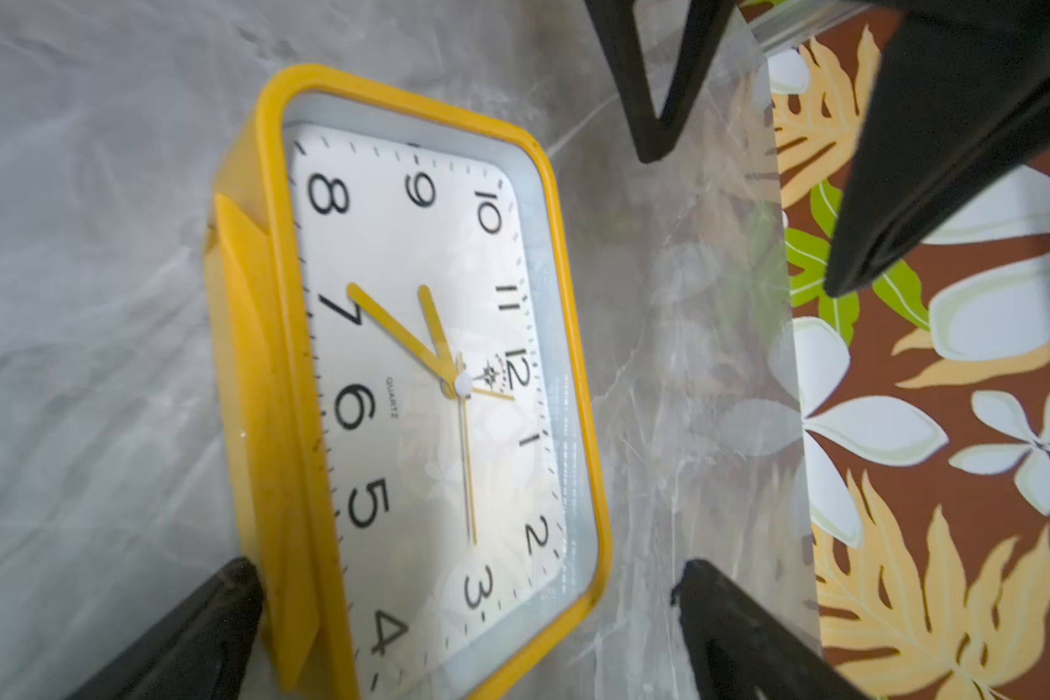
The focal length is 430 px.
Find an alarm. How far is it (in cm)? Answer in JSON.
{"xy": [403, 390], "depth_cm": 11.2}
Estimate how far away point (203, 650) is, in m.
0.075
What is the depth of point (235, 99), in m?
0.123
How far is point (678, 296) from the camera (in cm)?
29.7
